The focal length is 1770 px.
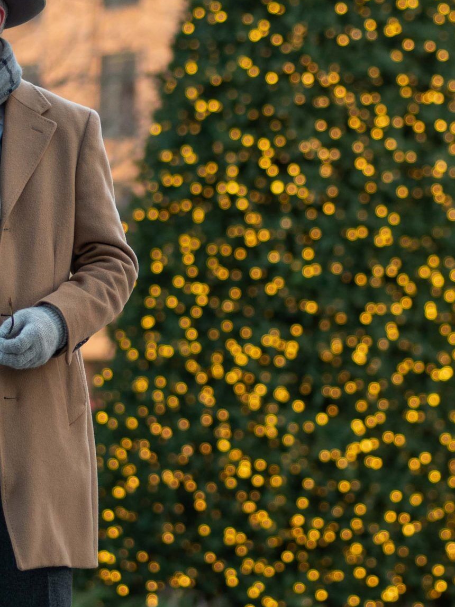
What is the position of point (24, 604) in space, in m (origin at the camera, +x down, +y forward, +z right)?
(0.68, 4.00, -0.46)

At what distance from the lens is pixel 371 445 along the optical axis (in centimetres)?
1125

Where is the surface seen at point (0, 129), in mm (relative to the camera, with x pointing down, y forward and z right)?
(-415, 4205, -542)

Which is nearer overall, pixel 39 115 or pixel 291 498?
pixel 39 115

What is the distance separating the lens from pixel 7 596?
13.2ft

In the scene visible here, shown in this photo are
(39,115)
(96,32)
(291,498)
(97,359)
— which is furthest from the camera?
(97,359)

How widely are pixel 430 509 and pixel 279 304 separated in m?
1.63

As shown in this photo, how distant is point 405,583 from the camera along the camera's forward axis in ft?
36.9

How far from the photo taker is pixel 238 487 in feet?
36.8

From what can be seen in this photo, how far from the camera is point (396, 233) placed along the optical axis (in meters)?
11.7

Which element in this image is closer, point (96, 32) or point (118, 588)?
point (118, 588)

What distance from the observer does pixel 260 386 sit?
37.0 feet

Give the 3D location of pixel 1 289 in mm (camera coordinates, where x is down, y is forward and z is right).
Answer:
(-31, 4038, -517)

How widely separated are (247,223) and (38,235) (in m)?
7.55

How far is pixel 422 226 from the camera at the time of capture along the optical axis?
1176cm

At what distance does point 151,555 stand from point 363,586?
4.49 feet

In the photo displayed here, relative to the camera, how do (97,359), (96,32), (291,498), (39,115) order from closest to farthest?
1. (39,115)
2. (291,498)
3. (96,32)
4. (97,359)

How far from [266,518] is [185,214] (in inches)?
84.4

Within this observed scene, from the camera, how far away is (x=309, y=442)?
11324 mm

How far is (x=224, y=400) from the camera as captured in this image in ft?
37.6

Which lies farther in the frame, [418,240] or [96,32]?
[96,32]

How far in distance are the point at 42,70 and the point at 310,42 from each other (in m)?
11.6

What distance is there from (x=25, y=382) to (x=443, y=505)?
7660 millimetres
